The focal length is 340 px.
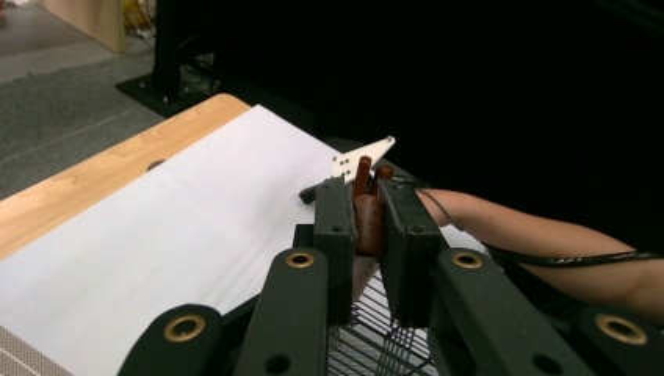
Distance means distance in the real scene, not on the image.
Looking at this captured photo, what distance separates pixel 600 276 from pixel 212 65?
5.675 feet

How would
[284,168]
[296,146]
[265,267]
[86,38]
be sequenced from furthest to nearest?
1. [86,38]
2. [296,146]
3. [284,168]
4. [265,267]

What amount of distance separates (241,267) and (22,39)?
200.4cm

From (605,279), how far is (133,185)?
597mm

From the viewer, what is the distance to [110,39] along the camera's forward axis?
181.4 centimetres

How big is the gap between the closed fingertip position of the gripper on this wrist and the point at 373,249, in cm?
2.1

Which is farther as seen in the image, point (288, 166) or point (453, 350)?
point (288, 166)

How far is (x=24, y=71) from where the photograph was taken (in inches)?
58.48

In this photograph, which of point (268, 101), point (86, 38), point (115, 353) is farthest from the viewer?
point (86, 38)

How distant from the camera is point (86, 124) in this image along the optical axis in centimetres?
140.5

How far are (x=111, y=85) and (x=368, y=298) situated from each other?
174.2 centimetres

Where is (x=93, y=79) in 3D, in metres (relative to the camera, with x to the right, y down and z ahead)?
(-1.139, -0.520, 1.606)

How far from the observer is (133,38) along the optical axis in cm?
195.9

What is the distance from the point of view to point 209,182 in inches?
19.34

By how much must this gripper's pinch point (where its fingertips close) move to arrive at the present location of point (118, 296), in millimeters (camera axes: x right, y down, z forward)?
(-229, 104, 233)

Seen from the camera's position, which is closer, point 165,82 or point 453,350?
point 453,350

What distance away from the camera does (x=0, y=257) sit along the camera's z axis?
35.4 cm

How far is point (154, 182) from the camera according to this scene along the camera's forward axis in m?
0.46

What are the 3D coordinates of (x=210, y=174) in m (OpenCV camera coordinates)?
(-0.180, -0.020, 0.503)

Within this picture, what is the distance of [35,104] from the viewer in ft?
4.54

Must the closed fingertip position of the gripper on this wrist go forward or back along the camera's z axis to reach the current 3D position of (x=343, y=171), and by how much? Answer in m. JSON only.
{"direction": "forward", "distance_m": 0.314}

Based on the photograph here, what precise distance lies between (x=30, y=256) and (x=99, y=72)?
1.67 meters

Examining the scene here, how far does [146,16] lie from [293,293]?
255.1 cm

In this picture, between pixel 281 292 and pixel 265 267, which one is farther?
pixel 265 267

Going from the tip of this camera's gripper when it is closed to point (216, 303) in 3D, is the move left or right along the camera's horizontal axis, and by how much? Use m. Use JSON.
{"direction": "left", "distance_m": 0.138}

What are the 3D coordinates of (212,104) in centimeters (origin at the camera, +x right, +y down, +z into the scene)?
(-23.3, -16.3, 65.8)

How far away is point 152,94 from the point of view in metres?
1.65
